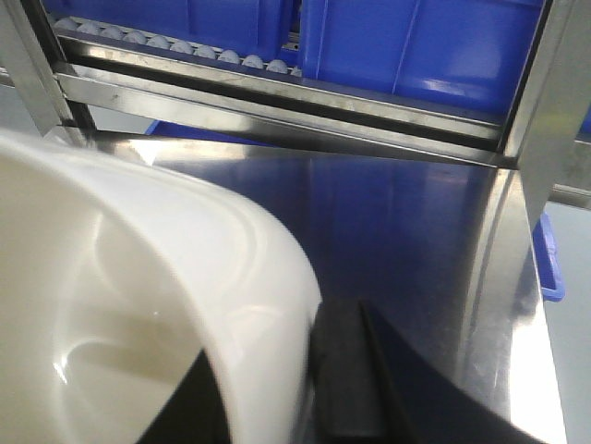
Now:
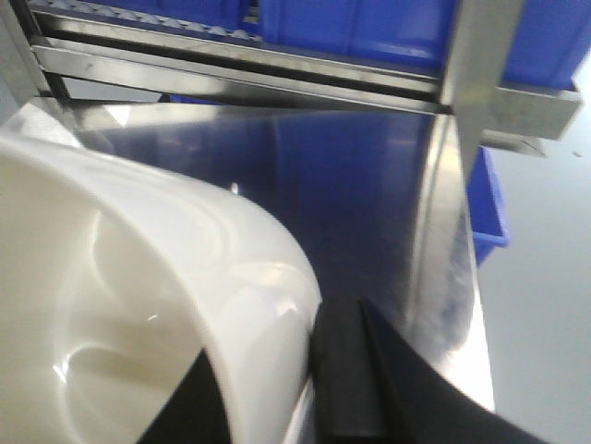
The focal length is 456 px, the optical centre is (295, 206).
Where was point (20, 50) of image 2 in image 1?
[43, 77]
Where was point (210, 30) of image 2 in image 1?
[245, 61]
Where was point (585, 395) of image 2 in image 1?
out of view
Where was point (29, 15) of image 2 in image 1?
[53, 39]
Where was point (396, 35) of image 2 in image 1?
[453, 75]
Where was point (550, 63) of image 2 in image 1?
out of view
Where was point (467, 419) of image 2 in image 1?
on the gripper
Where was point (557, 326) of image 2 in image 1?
out of view
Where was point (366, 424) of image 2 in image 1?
on the gripper
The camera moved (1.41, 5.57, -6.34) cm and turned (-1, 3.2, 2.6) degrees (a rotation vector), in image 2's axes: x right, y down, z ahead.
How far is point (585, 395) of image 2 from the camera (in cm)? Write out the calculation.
Same point in image 1: out of view, so can't triangulate
Estimated depth ≈ 108.2 cm
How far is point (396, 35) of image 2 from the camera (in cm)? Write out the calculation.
Same point in image 1: (453, 75)
Lens distortion: small
Corrected for the turn = (453, 75) rotated by (1, -3.2, -2.6) degrees = (420, 62)
Shift in y = 62 - 35 = 27 px
Pixels from centre = 62 - 206 = -144 px
Depth = (focal length × move down - pixels from centre × move ahead) / shift = (456 × 5.57 - (-144) × (-6.34)) / 27 = (2539.92 - 912.96) / 27 = 1626.96 / 27 = 60.3 cm
